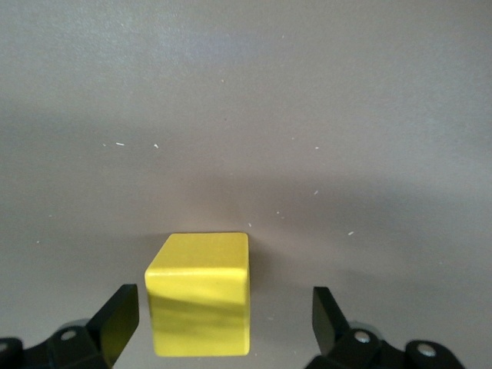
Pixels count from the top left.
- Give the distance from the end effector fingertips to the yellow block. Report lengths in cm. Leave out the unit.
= 3.0
